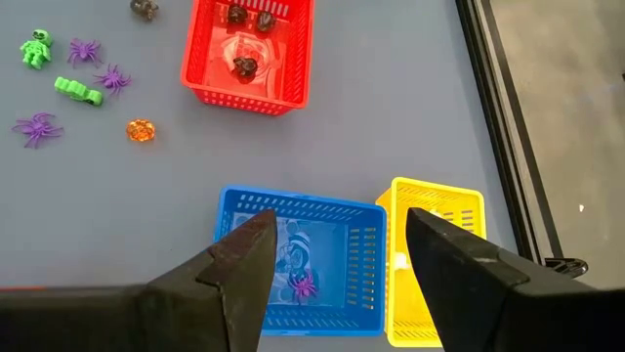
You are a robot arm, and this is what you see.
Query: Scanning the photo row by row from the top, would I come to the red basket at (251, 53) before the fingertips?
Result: yes
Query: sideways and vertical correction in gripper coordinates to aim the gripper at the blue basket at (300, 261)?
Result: 0.021 meters left, 0.138 meters down
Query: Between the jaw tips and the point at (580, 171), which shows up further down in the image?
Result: the jaw tips
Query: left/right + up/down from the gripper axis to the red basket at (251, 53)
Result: 0.077 meters left, 0.058 meters up
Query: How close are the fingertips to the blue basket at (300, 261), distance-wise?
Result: 0.221 meters
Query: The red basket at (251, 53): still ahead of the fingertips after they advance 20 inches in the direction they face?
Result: no
